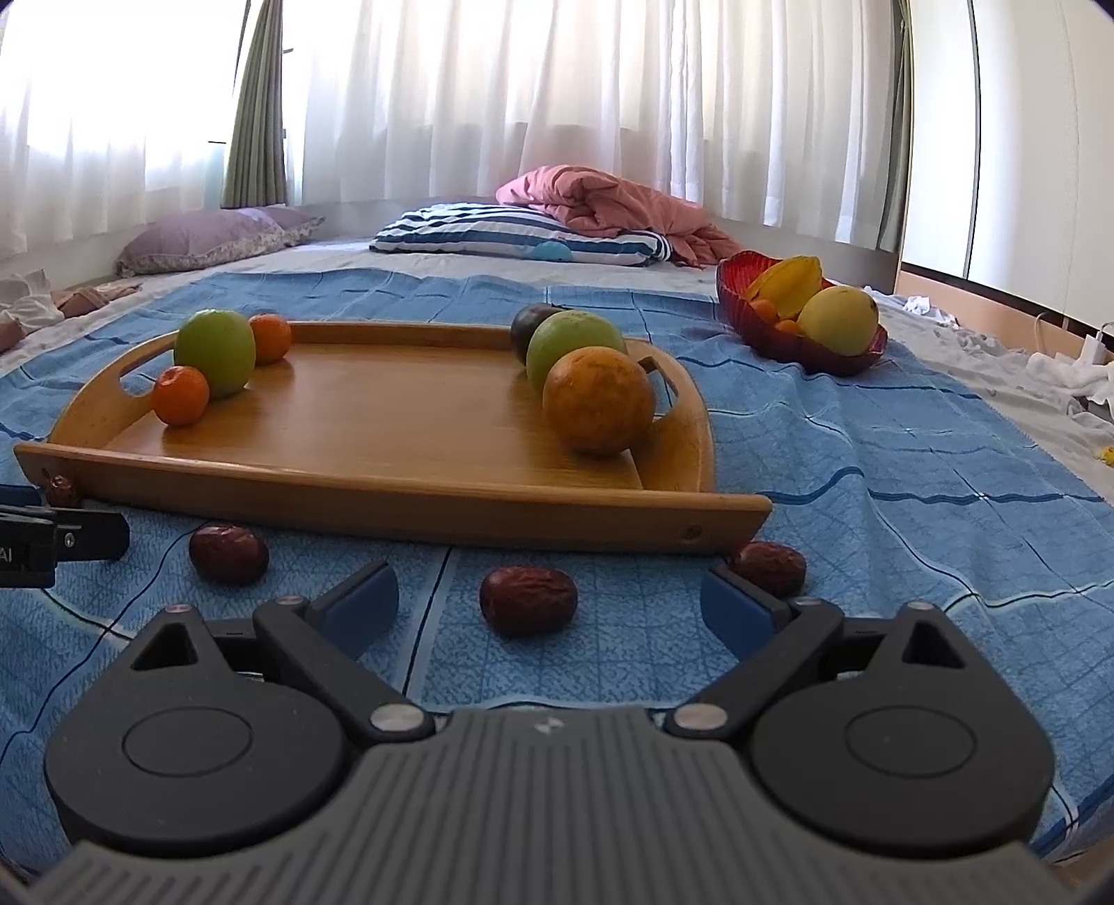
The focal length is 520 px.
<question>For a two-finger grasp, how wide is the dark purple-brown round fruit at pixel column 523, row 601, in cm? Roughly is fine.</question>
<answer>Roughly 3 cm.</answer>
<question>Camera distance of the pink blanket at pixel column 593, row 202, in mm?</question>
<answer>Roughly 1116 mm.</answer>
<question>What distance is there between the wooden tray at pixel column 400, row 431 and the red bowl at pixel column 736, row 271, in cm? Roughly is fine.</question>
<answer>Roughly 49 cm.</answer>
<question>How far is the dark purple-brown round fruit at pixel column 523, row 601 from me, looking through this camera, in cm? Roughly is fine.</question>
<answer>Roughly 15 cm.</answer>
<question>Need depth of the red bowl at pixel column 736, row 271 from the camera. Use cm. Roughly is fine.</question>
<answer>Roughly 58 cm.</answer>
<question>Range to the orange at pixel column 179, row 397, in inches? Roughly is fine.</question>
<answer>Roughly 9 in.</answer>
